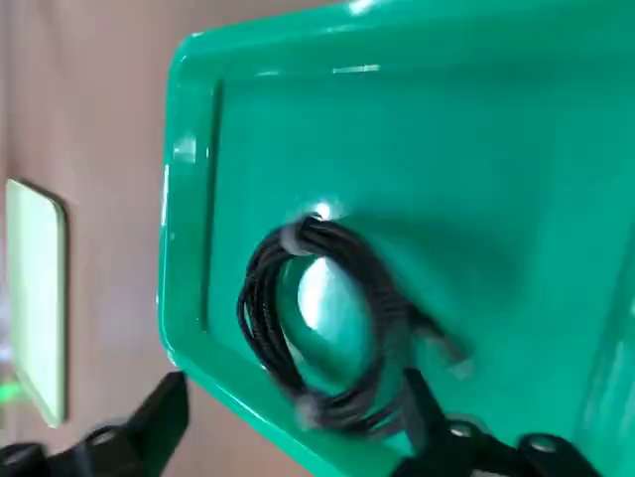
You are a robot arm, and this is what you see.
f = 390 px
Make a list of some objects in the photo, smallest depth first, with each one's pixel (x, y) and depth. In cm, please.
1. green plastic tray: [485, 149]; 18.5 cm
2. coiled black cable: [352, 410]; 20.7 cm
3. light green rectangular object: [36, 223]; 61.4 cm

